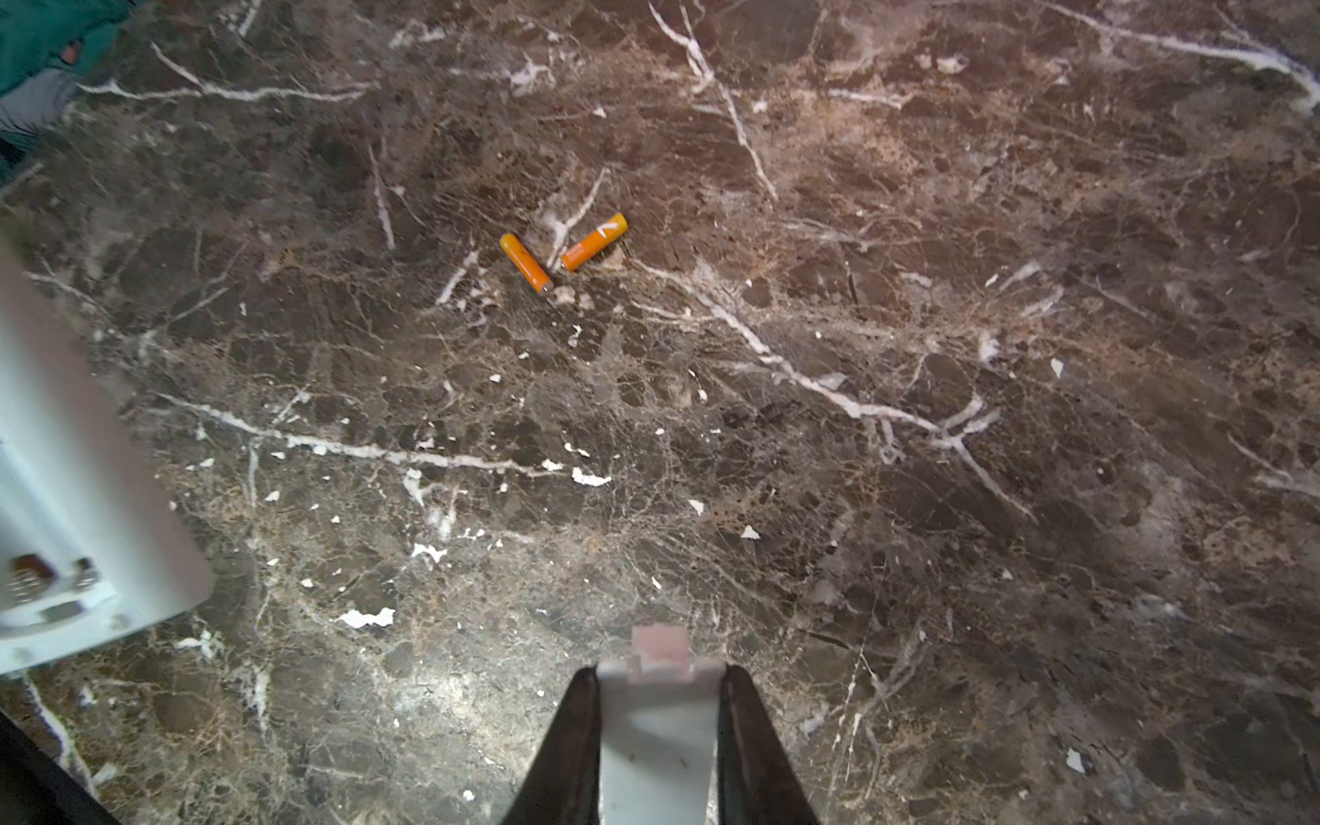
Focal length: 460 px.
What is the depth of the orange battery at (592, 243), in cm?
25.9
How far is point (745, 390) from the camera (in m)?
0.242
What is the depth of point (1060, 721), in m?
0.189
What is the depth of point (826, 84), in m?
0.278
